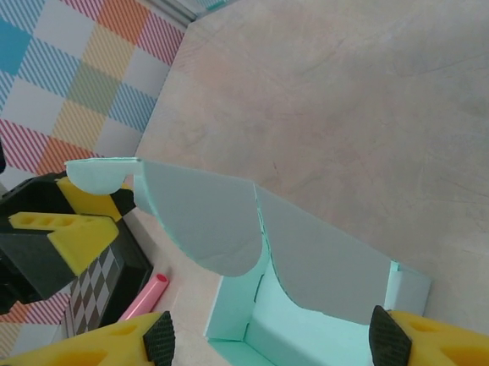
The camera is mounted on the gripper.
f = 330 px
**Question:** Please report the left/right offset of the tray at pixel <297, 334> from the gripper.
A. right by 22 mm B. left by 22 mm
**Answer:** A.

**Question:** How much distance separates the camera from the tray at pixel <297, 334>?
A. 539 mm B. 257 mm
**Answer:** B.

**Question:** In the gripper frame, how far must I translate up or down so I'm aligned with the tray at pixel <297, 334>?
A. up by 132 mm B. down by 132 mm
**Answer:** B.

